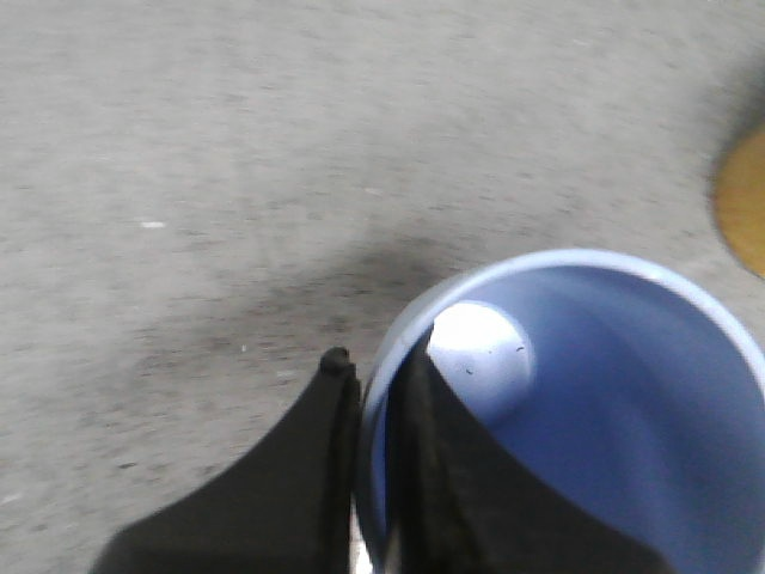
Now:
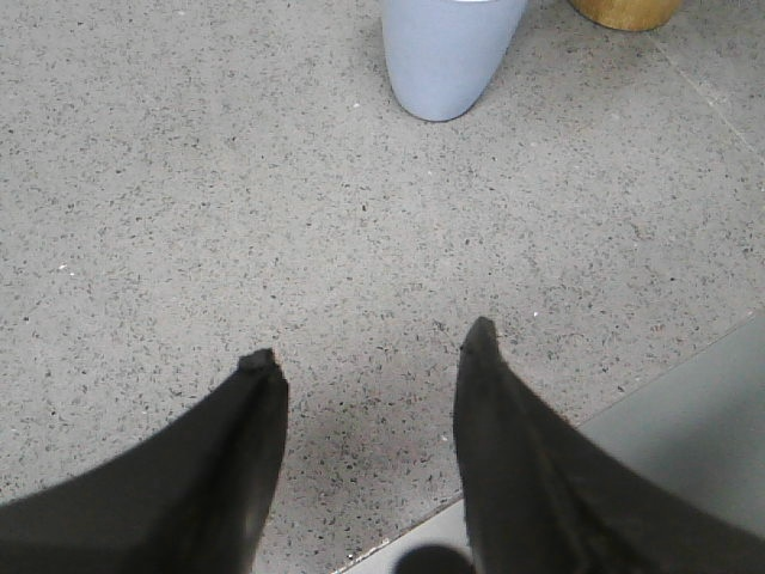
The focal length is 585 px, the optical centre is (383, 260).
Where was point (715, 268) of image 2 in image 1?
out of view
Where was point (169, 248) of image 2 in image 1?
out of view
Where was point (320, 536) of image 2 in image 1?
out of view
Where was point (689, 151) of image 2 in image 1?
out of view
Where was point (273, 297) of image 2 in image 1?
out of view
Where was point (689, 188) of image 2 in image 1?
out of view
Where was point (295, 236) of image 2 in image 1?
out of view
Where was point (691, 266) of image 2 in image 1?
out of view
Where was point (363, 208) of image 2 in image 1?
out of view
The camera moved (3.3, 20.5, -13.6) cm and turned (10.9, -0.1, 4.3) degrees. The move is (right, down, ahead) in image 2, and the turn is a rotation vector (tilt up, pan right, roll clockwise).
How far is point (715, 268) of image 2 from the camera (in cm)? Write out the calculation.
Match in image 1: out of view, so can't triangulate
Depth ≈ 33.3 cm
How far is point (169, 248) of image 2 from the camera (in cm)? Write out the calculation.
Match in image 1: out of view, so can't triangulate
Depth ≈ 32.3 cm
